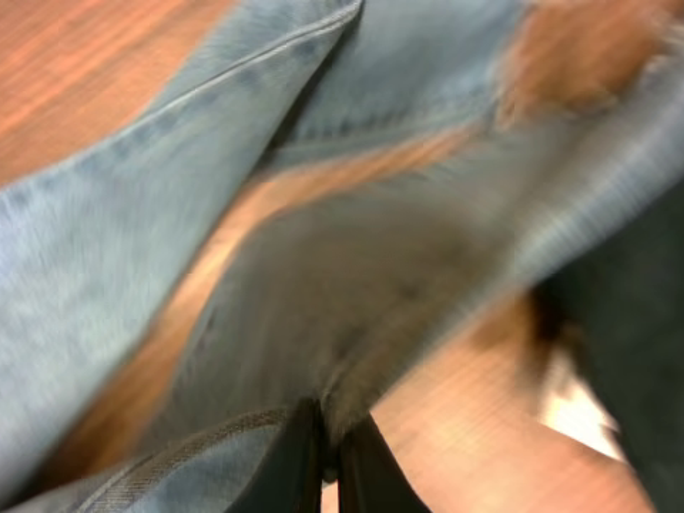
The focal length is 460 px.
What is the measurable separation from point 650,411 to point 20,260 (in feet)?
1.043

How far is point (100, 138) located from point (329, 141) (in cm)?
12.4

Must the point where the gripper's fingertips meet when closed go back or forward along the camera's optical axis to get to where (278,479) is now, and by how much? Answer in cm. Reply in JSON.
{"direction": "back", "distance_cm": 3.4}

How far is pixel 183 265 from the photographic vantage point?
257mm

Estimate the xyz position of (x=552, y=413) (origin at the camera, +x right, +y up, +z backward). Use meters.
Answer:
(0.109, -0.081, -0.241)

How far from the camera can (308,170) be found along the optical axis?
0.263 metres

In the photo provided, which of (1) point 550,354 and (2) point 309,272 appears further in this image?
(1) point 550,354

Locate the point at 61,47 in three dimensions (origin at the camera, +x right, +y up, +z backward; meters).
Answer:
(-0.147, 0.110, -0.236)

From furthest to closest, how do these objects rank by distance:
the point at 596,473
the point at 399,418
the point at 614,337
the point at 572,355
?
the point at 596,473, the point at 399,418, the point at 572,355, the point at 614,337

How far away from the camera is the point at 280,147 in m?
0.258

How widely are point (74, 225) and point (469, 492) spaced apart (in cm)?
28.8

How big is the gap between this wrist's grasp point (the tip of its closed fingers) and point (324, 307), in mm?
153

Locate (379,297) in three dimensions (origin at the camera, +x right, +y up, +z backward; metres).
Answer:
(0.020, -0.021, -0.245)

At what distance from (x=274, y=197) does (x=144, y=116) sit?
81mm

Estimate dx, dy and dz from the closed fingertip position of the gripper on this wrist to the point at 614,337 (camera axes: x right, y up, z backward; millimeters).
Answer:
(122, -1, -110)

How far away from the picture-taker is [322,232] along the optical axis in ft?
0.848

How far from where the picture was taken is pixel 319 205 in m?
0.263

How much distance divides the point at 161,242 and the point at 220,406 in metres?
0.097

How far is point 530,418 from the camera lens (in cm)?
29.9

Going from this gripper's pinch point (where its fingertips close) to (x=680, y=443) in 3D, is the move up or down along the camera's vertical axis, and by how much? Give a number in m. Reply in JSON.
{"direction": "down", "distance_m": 0.050}

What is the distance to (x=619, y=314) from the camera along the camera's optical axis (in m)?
0.203

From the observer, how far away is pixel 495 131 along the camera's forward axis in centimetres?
25.1

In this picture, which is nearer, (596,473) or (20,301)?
(20,301)

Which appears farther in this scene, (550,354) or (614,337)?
(550,354)

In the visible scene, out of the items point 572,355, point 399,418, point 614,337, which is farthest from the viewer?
point 399,418

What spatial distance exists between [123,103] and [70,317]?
0.121 metres

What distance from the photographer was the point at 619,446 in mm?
229
